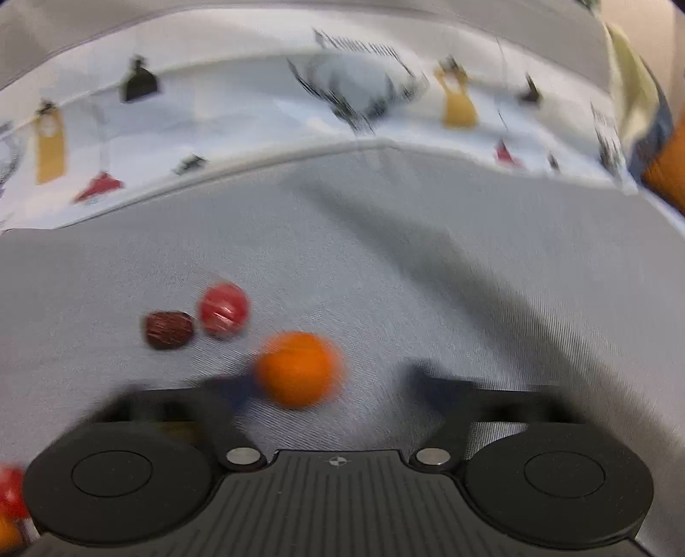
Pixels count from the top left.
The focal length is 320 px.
Query: How far does the camera sit from the spot at pixel (539, 76)? Reply in plain English.
Result: It's roughly 40.7 centimetres from the lens.
Query: Checking: how far is the spot at pixel (396, 536) from my camera right now? Reply in plain English.
Result: It's about 3.7 centimetres away.
Query: Distance of the spot at pixel (396, 536) relative to the spot at pixel (128, 199)? Reply in plain English.
Result: 36.2 centimetres or so.
Query: Depth comparison between the spot at pixel (129, 350) and the spot at pixel (128, 199): which is farther? Reply in plain English.
Result: The spot at pixel (128, 199) is further.
